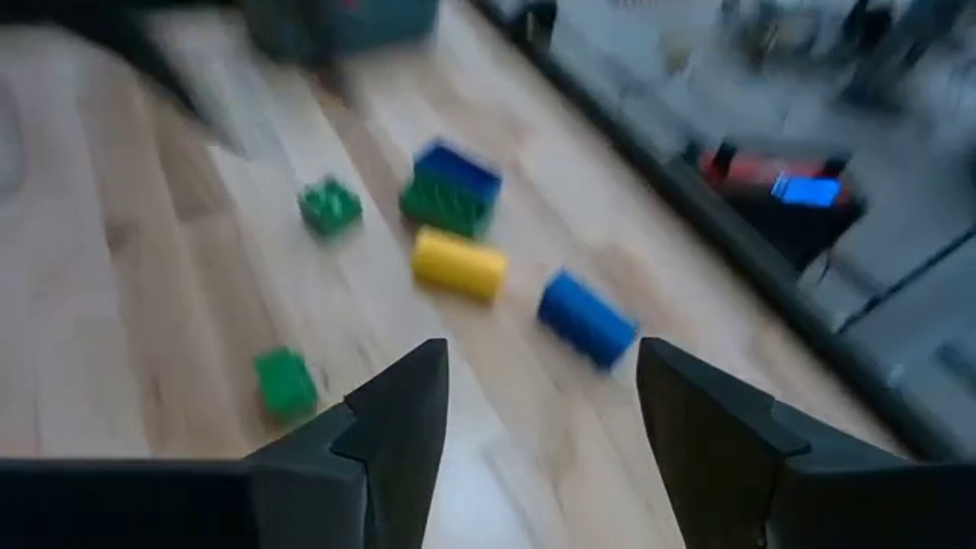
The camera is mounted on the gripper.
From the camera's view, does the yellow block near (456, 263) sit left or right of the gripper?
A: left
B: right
A
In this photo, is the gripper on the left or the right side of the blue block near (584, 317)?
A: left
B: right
A
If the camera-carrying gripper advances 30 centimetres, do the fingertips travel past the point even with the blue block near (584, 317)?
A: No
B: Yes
B
